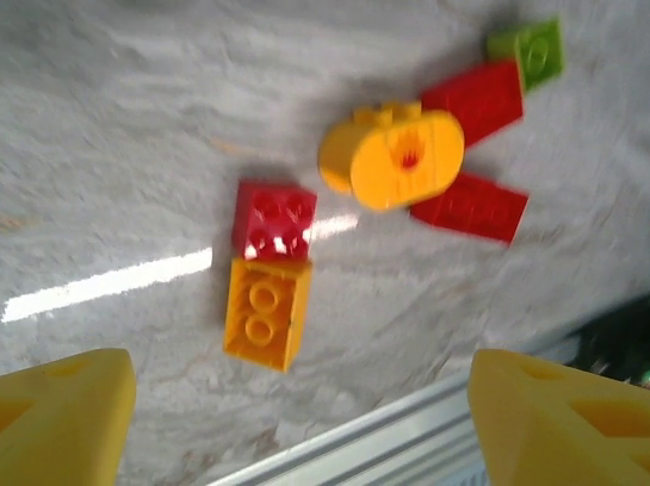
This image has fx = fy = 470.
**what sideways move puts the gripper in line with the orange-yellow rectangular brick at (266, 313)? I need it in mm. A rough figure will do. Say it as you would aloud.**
left: fifteen millimetres

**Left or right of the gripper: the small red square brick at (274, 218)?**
left

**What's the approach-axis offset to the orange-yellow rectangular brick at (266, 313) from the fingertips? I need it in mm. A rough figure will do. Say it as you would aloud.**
ninety-nine millimetres

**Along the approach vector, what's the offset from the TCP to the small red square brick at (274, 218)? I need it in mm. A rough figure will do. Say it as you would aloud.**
one hundred twelve millimetres

